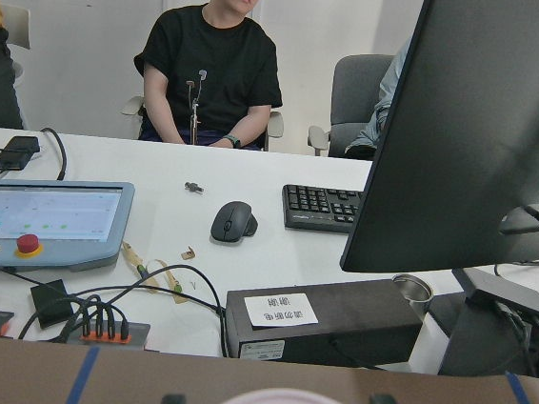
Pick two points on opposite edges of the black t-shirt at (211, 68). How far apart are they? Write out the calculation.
Actual size ~ 39.5 cm
Opposite edges: (182, 8), (237, 121)
Apparent size = sqrt((237 - 182)**2 + (121 - 8)**2) = 126 px
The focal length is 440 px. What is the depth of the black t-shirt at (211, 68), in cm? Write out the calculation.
Distance = focal length * actual size / apparent size = 440 * 39.5 / 126 = 137.9 cm
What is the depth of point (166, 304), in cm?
61.2
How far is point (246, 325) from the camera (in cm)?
50.4
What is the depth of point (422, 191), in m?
0.444
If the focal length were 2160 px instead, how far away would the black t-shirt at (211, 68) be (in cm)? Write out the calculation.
Distance = focal length * actual size / apparent size = 2160 * 39.5 / 126 = 677.1 cm
